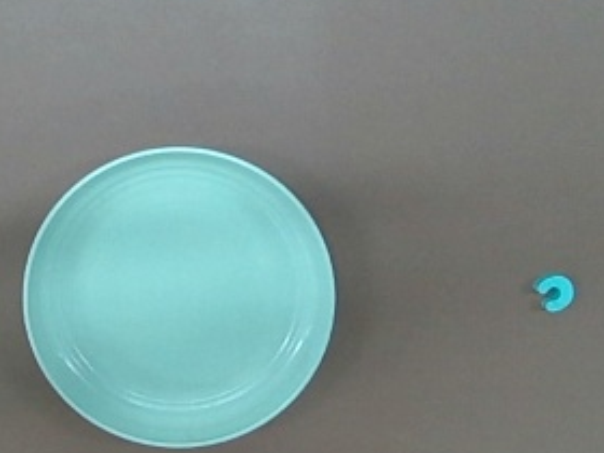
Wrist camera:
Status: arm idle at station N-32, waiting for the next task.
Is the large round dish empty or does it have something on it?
empty

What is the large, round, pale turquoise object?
a plate

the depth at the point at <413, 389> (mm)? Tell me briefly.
About 584 millimeters from the camera.

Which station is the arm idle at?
N-32

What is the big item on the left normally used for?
serving or holding food

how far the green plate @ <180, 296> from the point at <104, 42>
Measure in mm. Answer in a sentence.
It's about 169 millimeters.

